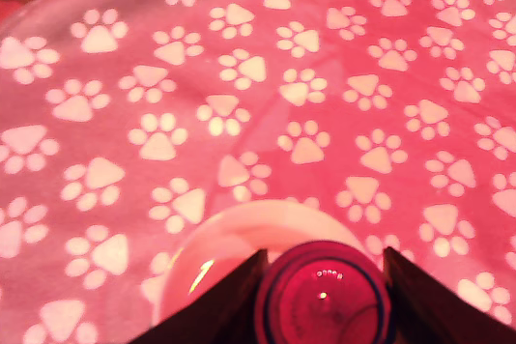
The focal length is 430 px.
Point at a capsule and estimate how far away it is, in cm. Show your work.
Position in the image: (323, 315)
Endpoints: (253, 316), (391, 316)
Size in the image = 391 − 253 = 138 px
Actual size ≈ 3.3 cm
Distance from the camera = focal length × actual size / size in the image = 430 × 3.3 / 138 = 10.3 cm
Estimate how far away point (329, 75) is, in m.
0.304
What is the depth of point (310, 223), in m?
0.179
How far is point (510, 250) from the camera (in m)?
0.263
